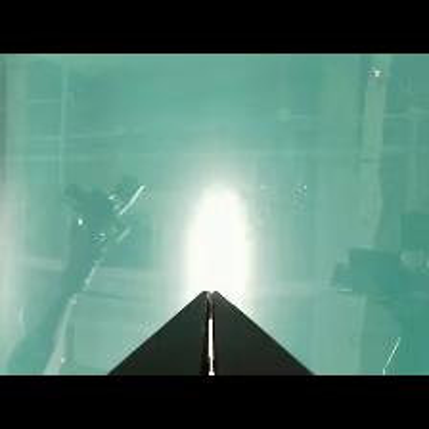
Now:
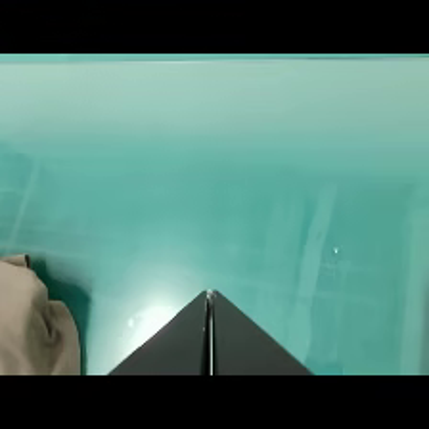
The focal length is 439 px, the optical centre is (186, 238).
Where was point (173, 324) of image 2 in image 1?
on the gripper
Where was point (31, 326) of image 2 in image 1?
out of view
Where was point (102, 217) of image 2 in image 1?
[51, 103]
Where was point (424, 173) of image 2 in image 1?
out of view
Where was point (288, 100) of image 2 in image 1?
out of view
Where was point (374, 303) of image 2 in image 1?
out of view
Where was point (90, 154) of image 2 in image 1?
out of view
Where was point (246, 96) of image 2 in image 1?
out of view
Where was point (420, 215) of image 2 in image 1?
out of view
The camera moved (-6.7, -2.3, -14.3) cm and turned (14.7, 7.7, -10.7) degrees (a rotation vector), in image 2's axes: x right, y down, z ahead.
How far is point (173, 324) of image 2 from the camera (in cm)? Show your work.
In image 1: it moves with the camera, so can't triangulate
Depth ≈ 13.4 cm
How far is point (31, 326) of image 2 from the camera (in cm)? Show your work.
In image 1: out of view, so can't triangulate
Depth ≈ 51.4 cm
